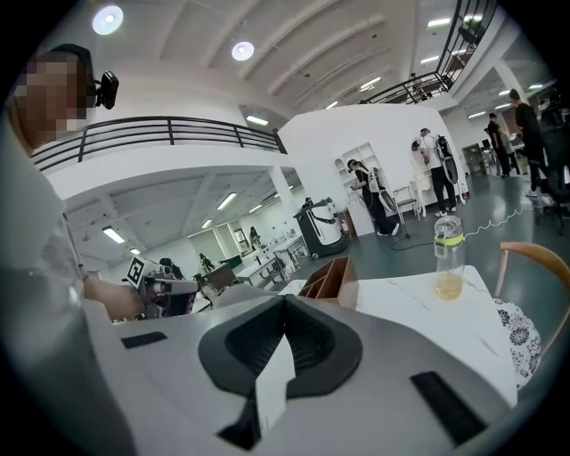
closer to camera (the spot at pixel (333, 115) vs the spot at pixel (370, 244)):
spot at pixel (370, 244)
foreground pick, the spot at pixel (318, 226) vs the spot at pixel (291, 250):
spot at pixel (318, 226)
estimated depth of the spot at pixel (266, 261) (m):
2.34
range to the spot at pixel (369, 194) (m):
2.29
sensor-to-spot at pixel (371, 223) distance (m):
2.55
Distance (the spot at pixel (291, 250), the spot at pixel (371, 223)) (m):
1.80
est. distance the spot at pixel (318, 226) to the spot at pixel (266, 261) (m):
1.14
